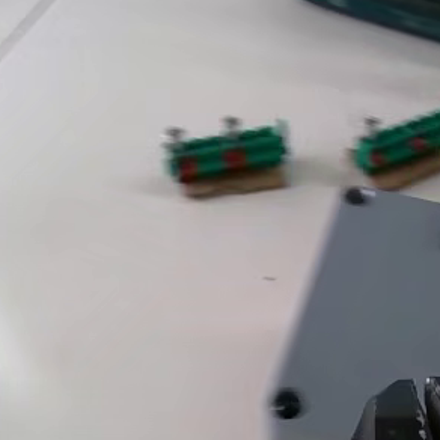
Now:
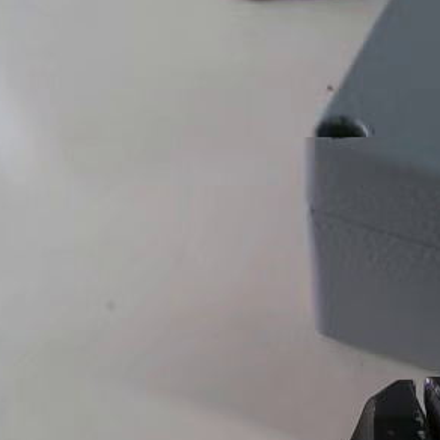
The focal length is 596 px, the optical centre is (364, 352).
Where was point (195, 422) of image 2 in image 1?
out of view
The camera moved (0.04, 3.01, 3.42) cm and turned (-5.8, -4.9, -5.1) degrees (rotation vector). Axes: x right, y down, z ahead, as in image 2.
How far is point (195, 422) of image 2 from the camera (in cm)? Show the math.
Match in image 1: out of view, so can't triangulate
Estimated depth ≈ 12.6 cm
